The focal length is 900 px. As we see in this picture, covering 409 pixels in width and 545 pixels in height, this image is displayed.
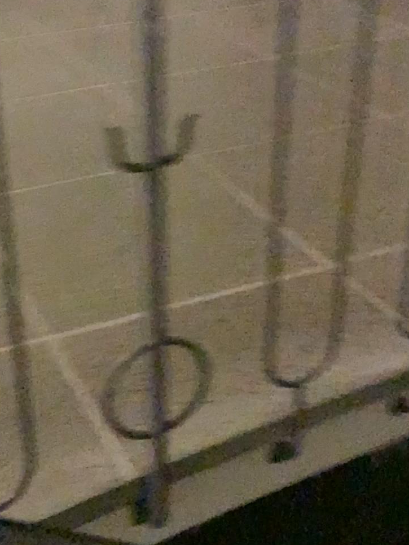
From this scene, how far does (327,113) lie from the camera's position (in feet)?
9.40

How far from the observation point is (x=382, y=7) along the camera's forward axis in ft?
12.7

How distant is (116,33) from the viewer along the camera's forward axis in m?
3.50

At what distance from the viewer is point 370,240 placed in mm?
2151
